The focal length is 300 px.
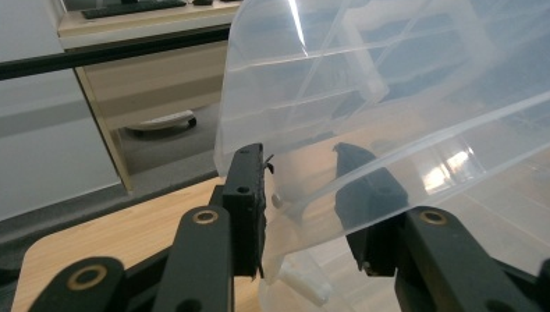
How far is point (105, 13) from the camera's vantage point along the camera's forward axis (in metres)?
1.26

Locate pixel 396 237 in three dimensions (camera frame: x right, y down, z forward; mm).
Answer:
(32, 21, 80)

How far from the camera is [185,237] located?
0.07 m

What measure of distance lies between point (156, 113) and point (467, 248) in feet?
4.66

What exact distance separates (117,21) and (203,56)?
1.172 feet

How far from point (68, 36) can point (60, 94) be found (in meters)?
0.21

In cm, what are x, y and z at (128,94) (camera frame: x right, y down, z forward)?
(-61.4, -26.0, 125.0)

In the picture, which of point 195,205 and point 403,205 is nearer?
point 403,205

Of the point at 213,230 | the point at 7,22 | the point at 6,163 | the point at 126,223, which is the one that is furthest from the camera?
the point at 6,163

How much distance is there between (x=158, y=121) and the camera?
1797 mm

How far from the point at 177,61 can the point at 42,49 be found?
471mm

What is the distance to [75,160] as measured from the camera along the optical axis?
124.1cm

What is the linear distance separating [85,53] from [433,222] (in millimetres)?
1002

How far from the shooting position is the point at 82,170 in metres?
1.27

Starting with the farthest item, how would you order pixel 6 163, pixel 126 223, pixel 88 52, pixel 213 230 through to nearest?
pixel 6 163
pixel 88 52
pixel 126 223
pixel 213 230

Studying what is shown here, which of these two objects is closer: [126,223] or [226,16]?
[126,223]

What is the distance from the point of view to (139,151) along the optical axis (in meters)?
1.74

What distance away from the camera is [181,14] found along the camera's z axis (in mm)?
1221

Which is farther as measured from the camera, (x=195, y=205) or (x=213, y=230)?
(x=195, y=205)

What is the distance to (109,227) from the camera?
1.337ft

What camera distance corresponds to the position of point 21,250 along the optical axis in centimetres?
116.9

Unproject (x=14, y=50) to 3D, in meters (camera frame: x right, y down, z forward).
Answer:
(-0.873, -0.352, 0.984)

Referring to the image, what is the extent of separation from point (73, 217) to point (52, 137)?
37.3cm
